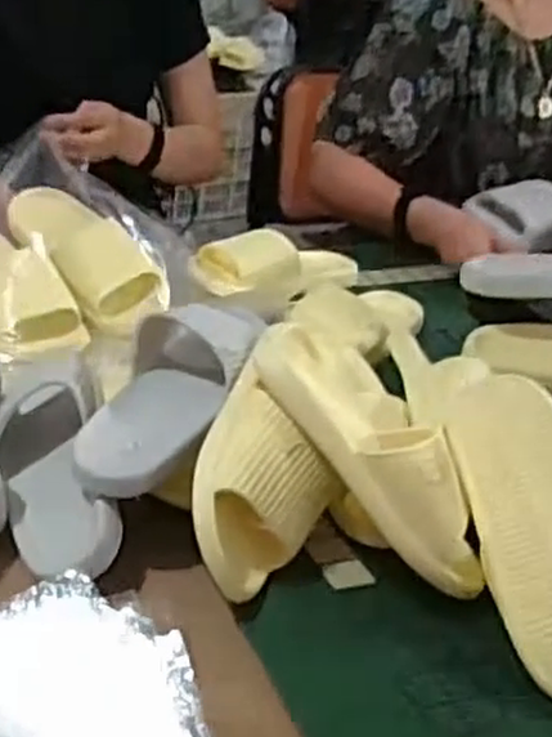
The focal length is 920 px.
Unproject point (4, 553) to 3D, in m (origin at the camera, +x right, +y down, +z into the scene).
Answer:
(-0.221, 0.150, 0.723)

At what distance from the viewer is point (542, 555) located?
725 millimetres

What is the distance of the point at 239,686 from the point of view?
0.646m

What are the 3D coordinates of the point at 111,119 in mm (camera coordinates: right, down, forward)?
(-216, -319, 1234)

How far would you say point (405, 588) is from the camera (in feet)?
2.430

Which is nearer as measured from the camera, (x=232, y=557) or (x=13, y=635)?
(x=13, y=635)

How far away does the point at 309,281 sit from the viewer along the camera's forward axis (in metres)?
1.073

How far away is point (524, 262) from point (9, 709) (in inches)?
27.79

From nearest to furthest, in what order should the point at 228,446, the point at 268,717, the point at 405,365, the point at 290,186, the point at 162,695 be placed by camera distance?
1. the point at 162,695
2. the point at 268,717
3. the point at 228,446
4. the point at 405,365
5. the point at 290,186

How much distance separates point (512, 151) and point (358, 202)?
29.6cm

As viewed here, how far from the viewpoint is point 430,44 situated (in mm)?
1451

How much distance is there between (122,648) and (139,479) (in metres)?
0.178

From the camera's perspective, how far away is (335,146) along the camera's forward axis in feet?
4.732

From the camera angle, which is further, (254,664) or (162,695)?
(254,664)

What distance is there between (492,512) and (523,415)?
3.31 inches

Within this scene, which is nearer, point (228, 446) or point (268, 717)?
point (268, 717)

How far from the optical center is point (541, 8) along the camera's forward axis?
1.507m

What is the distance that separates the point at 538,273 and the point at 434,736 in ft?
1.764

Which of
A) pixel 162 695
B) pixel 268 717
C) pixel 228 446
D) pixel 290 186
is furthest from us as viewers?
pixel 290 186

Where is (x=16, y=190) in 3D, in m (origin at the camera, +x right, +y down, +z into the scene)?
(-0.330, -0.224, 1.180)

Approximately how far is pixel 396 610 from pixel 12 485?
0.338m

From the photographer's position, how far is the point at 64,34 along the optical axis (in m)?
1.375

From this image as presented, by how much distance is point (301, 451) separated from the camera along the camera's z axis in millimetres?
724
